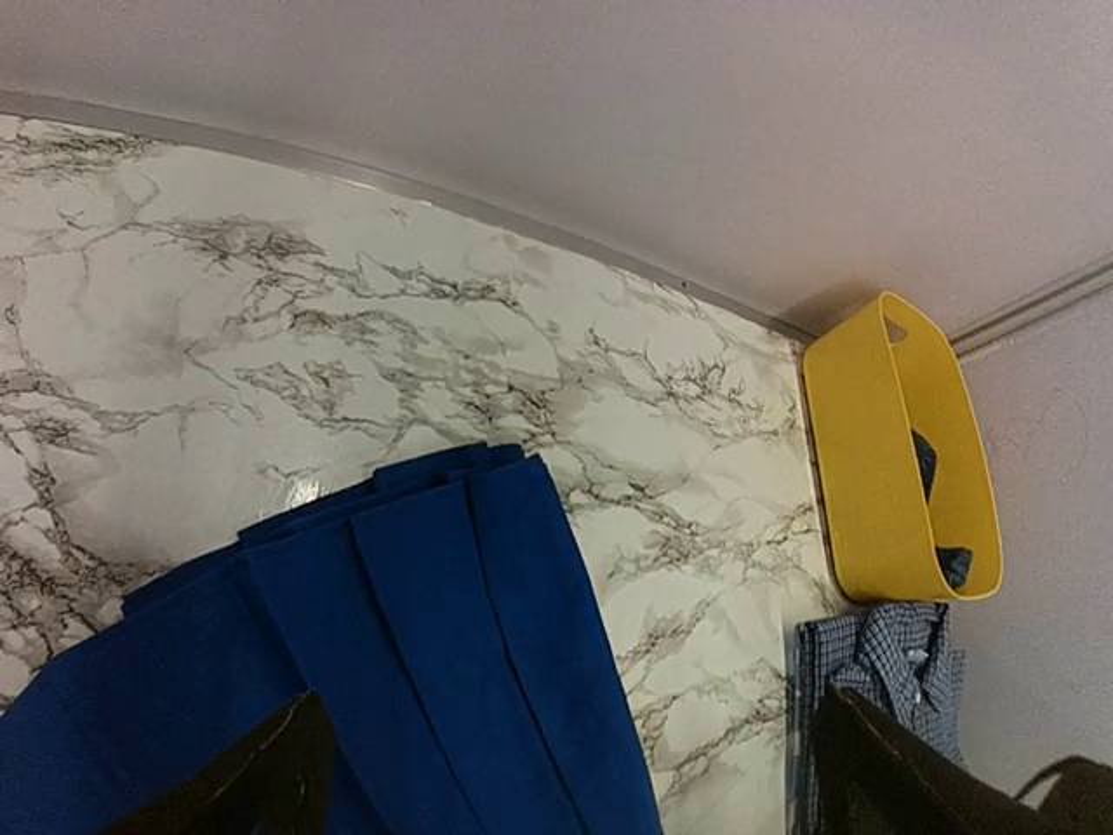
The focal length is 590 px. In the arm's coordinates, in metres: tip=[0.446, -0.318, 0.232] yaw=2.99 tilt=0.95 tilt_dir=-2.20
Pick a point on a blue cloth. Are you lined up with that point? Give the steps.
Blue cloth: pixel (423, 595)
Going straight down, the gripper lands at: (347, 673)
Error right in the image ≈ 0.038 m
Error up in the image ≈ 0.042 m
Image right, in the arm's axes = (cos(yaw), sin(yaw)) = (cos(2.99), sin(2.99)) = (-0.989, 0.151)
Image up, in the arm's axes = (-sin(yaw), cos(yaw)) = (-0.151, -0.989)
Move = error right × image right + error up × image up = 0.038 × (-0.989, 0.151) + 0.042 × (-0.151, -0.989) = (-0.044, -0.036) m
Target = tip + move = (0.446, -0.318) + (-0.044, -0.036) = (0.402, -0.354) m
Distance to move = √((-0.044)² + (-0.036)²) = 0.057 m
Lined up (within 0.02 m)? 0.057 ≥ 0.02, so no
